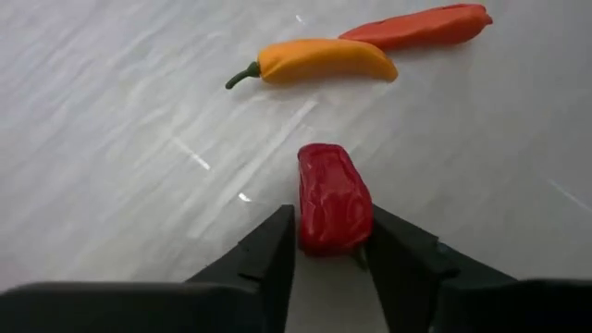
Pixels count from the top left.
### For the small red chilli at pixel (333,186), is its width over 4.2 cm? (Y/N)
N

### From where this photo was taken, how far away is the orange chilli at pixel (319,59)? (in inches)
Around 4.2 in.

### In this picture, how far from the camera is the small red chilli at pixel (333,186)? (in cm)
That's 8.9 cm.

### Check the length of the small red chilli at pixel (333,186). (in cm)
3.5 cm end to end.

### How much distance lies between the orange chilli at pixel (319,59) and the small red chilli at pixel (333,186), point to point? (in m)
Roughly 0.047 m in a straight line.

